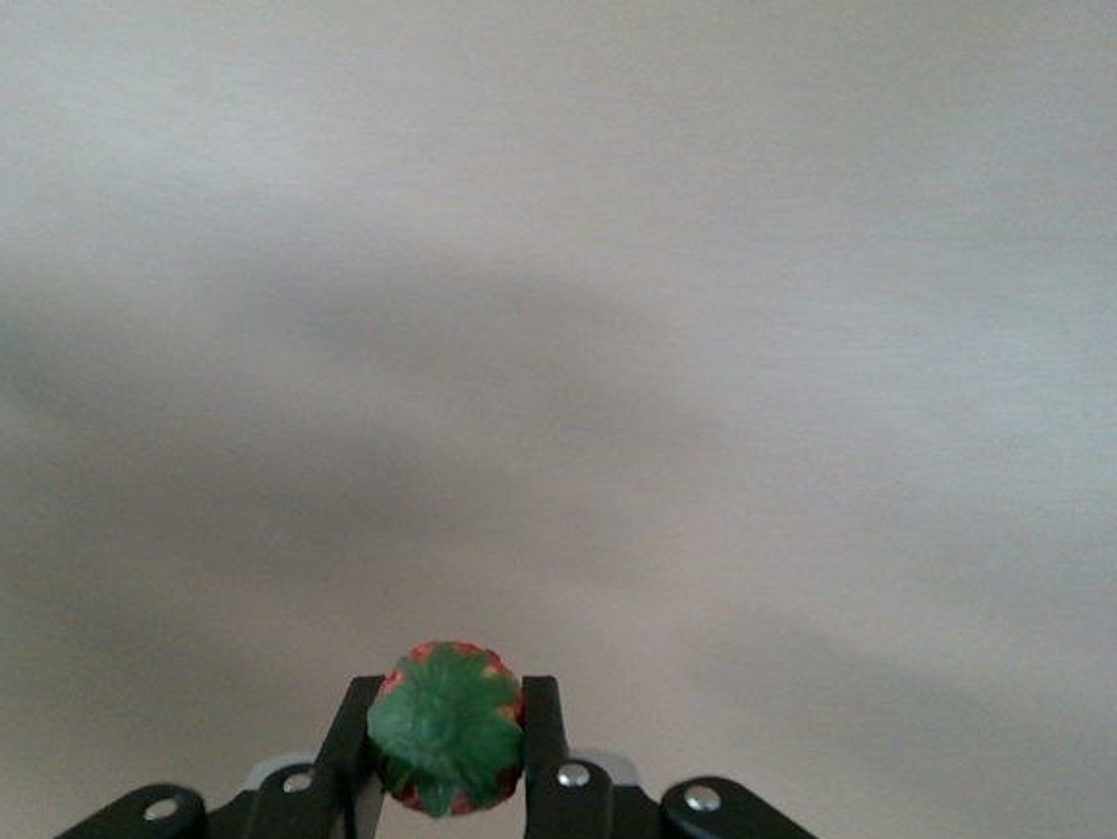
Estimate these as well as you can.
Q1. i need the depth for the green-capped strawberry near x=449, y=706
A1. 13.0 centimeters

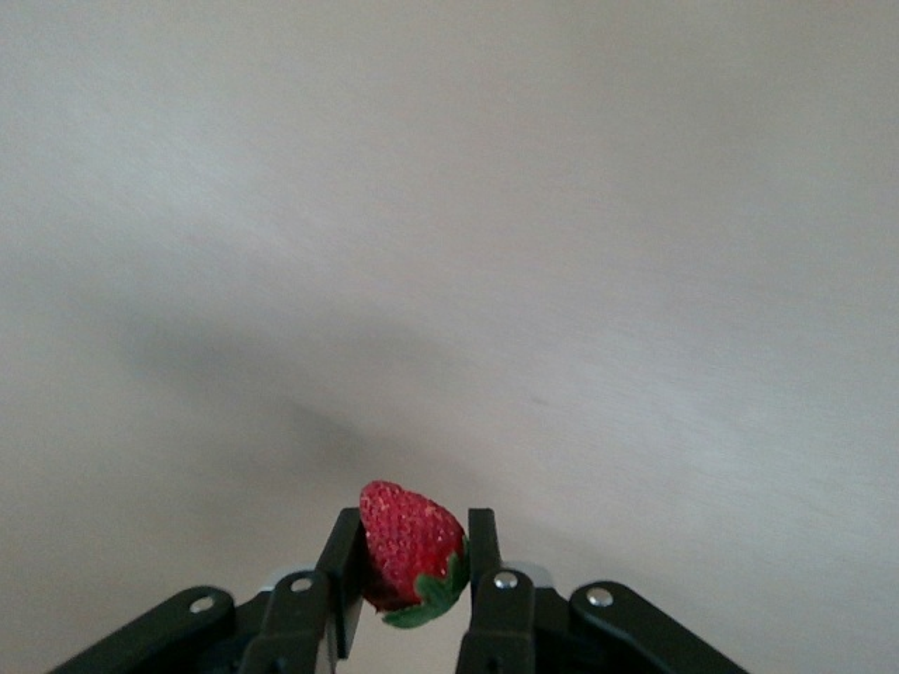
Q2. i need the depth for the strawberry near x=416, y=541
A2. 13.5 centimeters

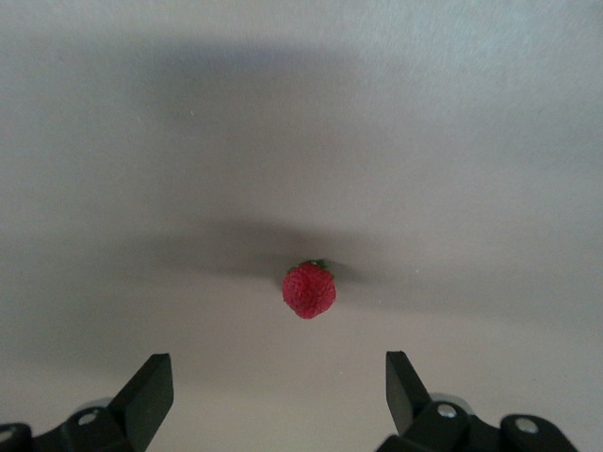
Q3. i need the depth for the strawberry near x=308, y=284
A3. 20.7 centimeters

